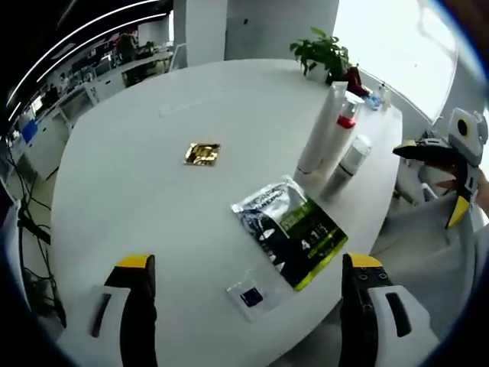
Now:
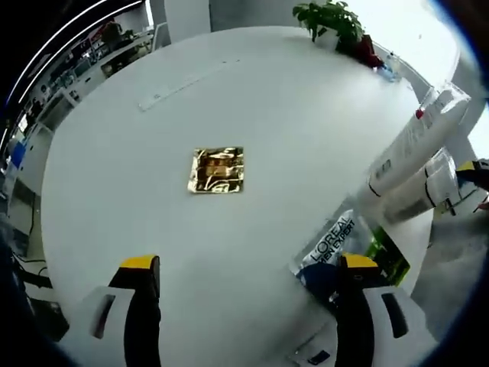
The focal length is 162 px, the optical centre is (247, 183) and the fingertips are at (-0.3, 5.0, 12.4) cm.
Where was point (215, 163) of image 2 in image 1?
[202, 150]
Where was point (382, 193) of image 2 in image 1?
[308, 170]
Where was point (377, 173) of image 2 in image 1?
[302, 157]
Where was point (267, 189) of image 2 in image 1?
[229, 166]
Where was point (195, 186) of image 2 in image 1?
[186, 161]
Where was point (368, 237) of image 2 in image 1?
[297, 202]
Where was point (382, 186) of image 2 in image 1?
[306, 165]
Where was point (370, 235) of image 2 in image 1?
[300, 201]
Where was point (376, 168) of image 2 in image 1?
[303, 155]
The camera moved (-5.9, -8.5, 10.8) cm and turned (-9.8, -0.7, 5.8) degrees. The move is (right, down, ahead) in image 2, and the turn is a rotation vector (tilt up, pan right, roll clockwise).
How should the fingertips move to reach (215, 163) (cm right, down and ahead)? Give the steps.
In image 1: (202, 150)
Lens distortion: small
With the camera's turn undone = (202, 150) rotated by (9.8, 0.7, -5.8) degrees = (197, 125)
Shift in y = 125 - 163 = -38 px
Pixels from centre = 125 - 183 = -58 px
Depth = (focal length × move down - pixels from centre × move ahead) / shift = (162 × (-8.5) - (-58) × 10.8) / (-38) = (-1377 - (-626.4)) / (-38) = -750.6 / (-38) = 19.8 cm
Right of the camera = (x - centre x) × depth / focal length = (215 - 247) × 19.8 / 162 = -3.9 cm
Down from the camera = (y - centre y) × depth / focal length = (163 - 183) × 19.8 / 162 = -2.4 cm
Offset = (right, down, depth) - fingertips = (-3.9, -2.4, 19.8) - (-0.3, 5.0, 12.4) = (-3.6, -7.4, 7.4) cm
Between the fingers? no
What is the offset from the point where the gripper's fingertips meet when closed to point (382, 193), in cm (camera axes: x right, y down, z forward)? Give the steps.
In image 1: (308, 170)
Lens distortion: too large to triangulate
Estimated depth ≈ 13.5 cm
Right of the camera ≈ 15.1 cm
Down from the camera ≈ 1.1 cm
Offset = (right, down, depth) - fingertips = (15.1, 1.1, 13.5) - (-0.3, 5.0, 12.4) = (15.4, -3.9, 1.1) cm
Between the fingers? no
